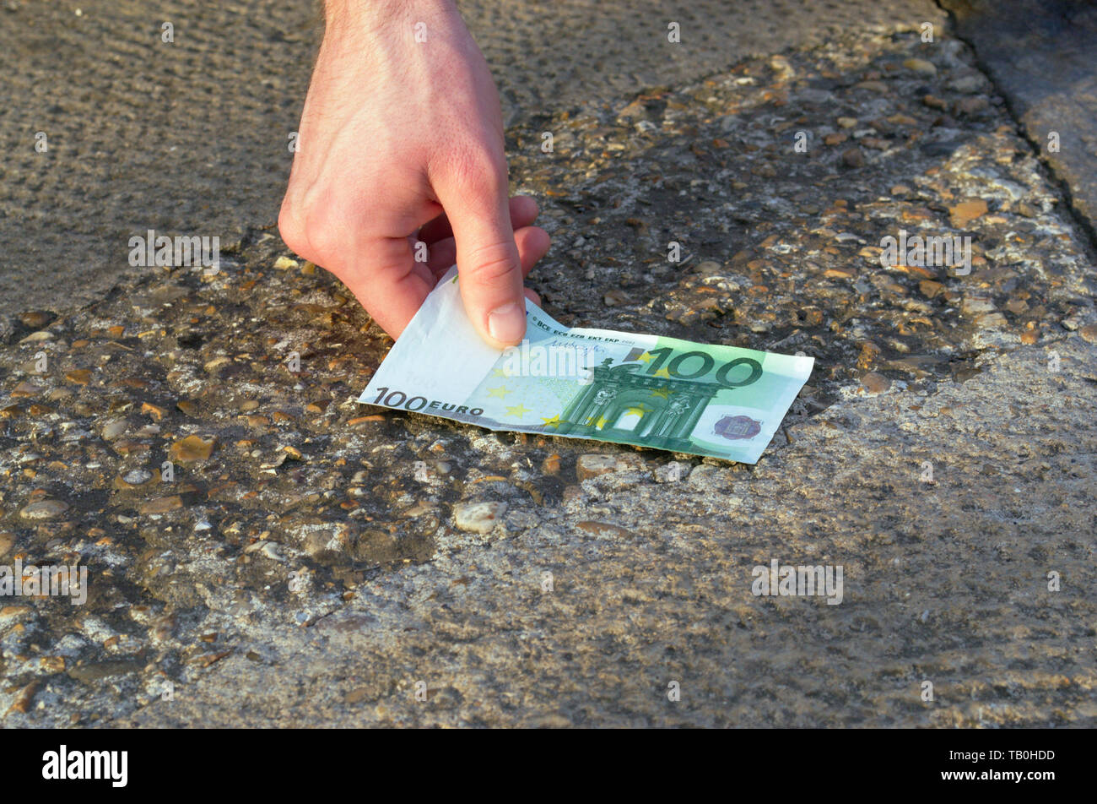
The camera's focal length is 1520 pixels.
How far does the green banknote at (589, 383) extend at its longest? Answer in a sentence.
It's about 141 mm long.
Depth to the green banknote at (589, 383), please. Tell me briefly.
530 mm, roughly.
